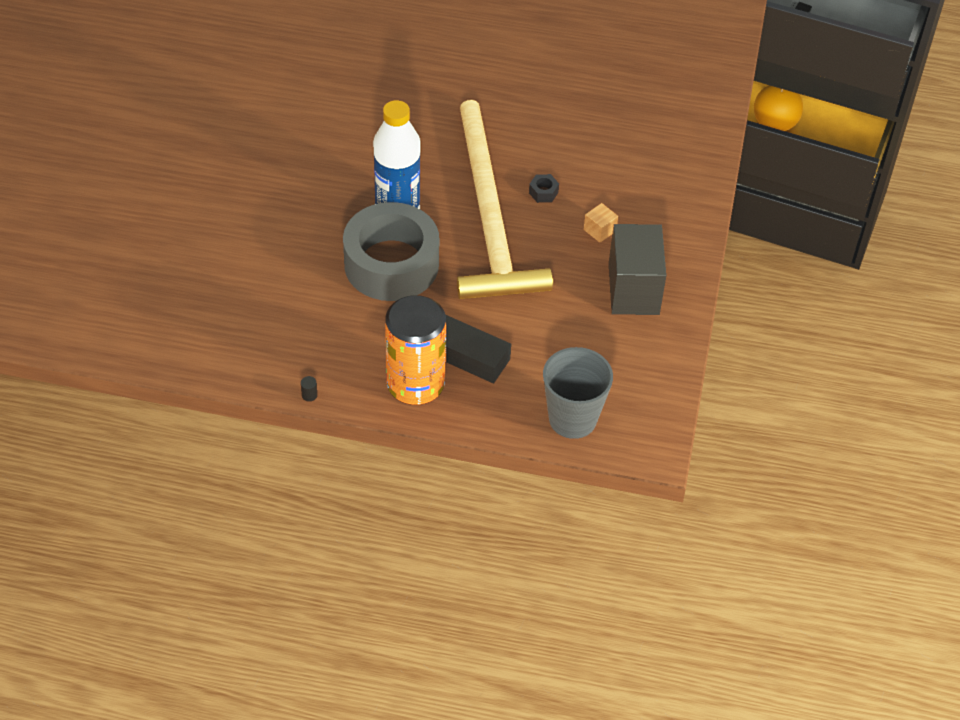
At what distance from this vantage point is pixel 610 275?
215.7 cm

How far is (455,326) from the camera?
6.834 ft

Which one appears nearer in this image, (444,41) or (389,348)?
(389,348)

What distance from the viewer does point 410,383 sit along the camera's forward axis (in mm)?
2014

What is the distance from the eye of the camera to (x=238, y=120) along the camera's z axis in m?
2.314

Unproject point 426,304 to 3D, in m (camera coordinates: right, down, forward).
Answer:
(-0.058, -0.061, 1.982)

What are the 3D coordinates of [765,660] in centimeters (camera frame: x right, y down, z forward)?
(44.3, 46.6, 282.1)

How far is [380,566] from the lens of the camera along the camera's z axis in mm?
2903

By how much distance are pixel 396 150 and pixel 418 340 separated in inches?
10.82

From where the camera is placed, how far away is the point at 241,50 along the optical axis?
7.847 feet

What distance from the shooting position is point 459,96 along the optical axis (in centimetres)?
235.2

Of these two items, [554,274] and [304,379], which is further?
[554,274]

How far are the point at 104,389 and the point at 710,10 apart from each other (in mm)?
980

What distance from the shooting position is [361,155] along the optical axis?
2.283 metres

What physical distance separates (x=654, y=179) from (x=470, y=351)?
37.9 centimetres

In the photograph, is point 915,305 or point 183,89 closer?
point 183,89

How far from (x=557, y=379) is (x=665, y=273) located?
18.5cm
